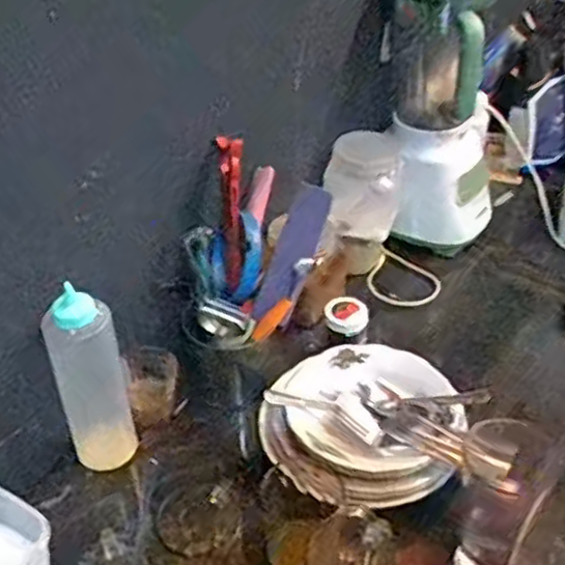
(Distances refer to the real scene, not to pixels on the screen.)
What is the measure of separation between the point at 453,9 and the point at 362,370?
0.456 metres

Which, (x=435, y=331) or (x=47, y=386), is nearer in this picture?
(x=47, y=386)

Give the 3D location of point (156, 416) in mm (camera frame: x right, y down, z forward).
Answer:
(-152, 161, 890)

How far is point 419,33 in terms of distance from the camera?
0.981 meters

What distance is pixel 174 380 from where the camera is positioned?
0.890 metres

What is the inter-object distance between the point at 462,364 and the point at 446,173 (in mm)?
287

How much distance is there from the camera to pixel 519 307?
1108 mm

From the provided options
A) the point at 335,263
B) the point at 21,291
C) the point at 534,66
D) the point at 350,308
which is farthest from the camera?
the point at 534,66

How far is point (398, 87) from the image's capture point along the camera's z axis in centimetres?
107.8

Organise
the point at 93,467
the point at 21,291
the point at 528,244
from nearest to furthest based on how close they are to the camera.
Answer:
1. the point at 21,291
2. the point at 93,467
3. the point at 528,244

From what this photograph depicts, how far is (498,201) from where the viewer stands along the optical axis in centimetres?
124.0

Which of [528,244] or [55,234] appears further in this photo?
[528,244]

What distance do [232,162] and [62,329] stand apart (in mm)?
262

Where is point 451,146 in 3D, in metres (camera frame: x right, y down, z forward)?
(0.254, -0.204, 1.122)

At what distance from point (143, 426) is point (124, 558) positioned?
0.210 m

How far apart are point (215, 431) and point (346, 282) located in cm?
31.0

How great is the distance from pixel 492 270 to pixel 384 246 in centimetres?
17.1

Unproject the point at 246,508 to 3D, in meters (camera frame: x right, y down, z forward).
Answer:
(-0.036, 0.222, 0.728)

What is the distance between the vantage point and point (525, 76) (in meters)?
1.397

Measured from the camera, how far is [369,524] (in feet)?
2.215

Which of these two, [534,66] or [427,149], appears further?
[534,66]

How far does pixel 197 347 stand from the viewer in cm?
88.2

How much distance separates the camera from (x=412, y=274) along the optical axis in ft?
3.713
